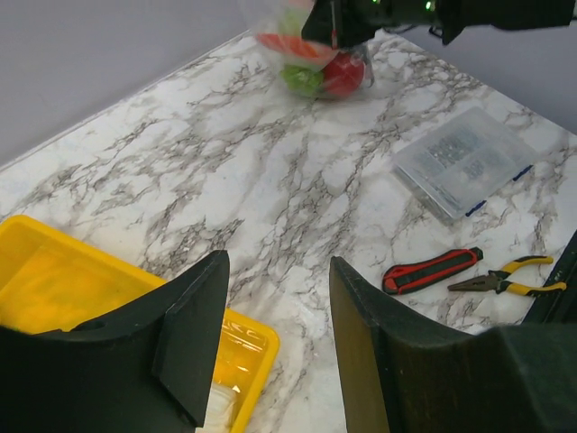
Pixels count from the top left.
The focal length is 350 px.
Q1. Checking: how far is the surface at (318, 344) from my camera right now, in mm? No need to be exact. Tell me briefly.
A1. Depth: 440 mm.

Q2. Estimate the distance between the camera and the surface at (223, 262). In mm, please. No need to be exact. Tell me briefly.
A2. Roughly 137 mm from the viewpoint.

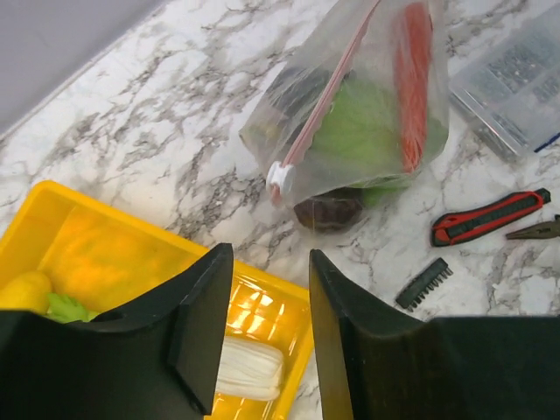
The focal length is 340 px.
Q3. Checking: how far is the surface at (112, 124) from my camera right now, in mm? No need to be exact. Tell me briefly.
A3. Depth: 492 mm.

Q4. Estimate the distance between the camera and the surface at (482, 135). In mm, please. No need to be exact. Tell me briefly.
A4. Roughly 456 mm from the viewpoint.

